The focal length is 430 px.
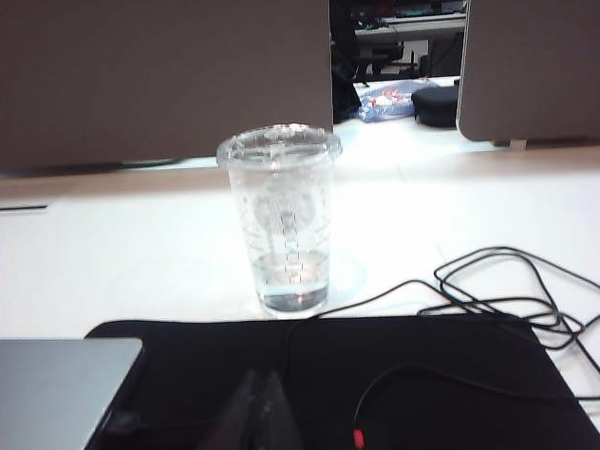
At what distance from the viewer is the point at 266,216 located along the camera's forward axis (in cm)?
32.1

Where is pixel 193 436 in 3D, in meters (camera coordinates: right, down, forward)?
(-0.065, 0.129, 0.267)

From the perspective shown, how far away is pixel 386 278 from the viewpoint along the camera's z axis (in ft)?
1.363

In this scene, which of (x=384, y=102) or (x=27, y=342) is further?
(x=384, y=102)

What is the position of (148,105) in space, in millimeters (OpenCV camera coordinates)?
(-239, -188, 687)

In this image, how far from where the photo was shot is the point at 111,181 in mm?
712

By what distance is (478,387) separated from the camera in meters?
0.283

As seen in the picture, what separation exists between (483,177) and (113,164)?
0.620 m

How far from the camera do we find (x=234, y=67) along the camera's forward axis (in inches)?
25.96

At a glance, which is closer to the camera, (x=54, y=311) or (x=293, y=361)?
(x=293, y=361)

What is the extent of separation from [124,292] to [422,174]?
0.446m

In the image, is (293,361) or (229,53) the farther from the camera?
(229,53)

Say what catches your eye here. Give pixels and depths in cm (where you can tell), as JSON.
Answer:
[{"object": "black mat", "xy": [422, 377], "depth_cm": 29.4}, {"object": "taller clear cup", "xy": [281, 219]}]

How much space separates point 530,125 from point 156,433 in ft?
2.233

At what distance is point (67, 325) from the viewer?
386 millimetres

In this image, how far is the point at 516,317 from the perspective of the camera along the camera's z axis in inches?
13.43

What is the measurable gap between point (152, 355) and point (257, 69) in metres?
0.473

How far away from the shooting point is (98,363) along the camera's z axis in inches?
12.02
